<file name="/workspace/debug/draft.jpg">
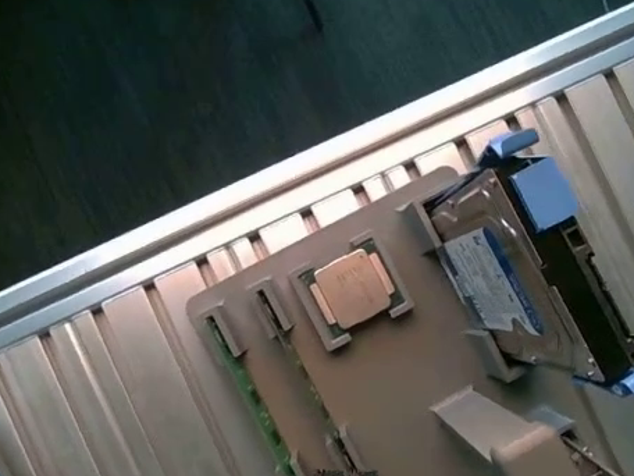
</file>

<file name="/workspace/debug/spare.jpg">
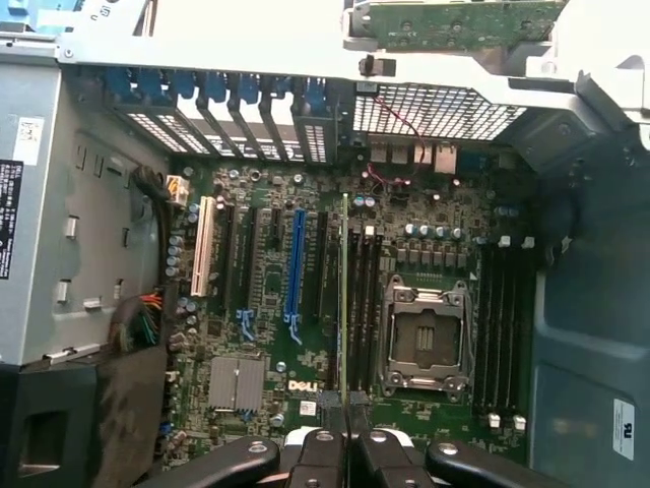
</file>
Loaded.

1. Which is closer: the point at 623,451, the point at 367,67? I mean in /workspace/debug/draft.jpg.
the point at 623,451
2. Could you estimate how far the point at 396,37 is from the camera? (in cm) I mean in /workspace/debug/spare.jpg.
34.1 cm
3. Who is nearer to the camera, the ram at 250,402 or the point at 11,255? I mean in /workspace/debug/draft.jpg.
the ram at 250,402
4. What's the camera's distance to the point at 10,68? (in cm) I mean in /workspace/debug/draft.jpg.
128.2 cm
